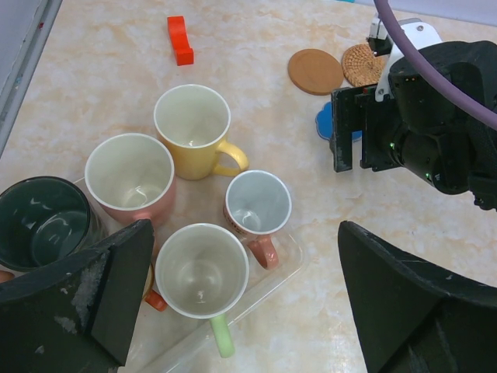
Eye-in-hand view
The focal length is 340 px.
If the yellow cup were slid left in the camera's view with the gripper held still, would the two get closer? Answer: no
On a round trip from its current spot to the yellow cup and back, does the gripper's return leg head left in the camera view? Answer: no
